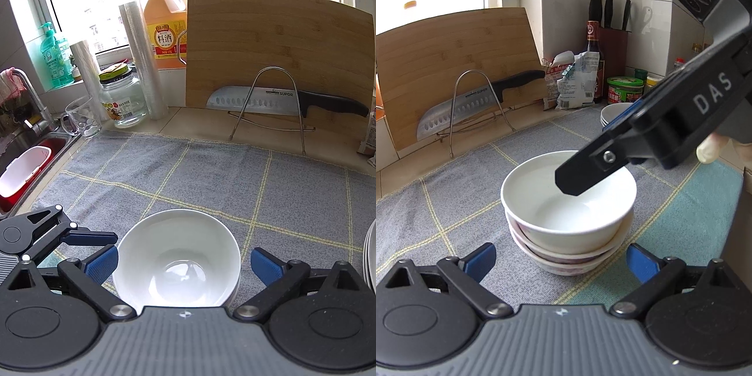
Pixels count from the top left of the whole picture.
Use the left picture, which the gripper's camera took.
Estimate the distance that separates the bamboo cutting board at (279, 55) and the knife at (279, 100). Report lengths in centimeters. 8.3 centimeters
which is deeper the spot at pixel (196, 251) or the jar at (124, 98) the jar at (124, 98)
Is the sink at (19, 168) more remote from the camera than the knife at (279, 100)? yes
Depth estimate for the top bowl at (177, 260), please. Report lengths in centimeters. 21.8 centimeters
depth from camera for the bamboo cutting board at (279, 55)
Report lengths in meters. 0.294 meters
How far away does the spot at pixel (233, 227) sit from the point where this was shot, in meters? 0.282 meters
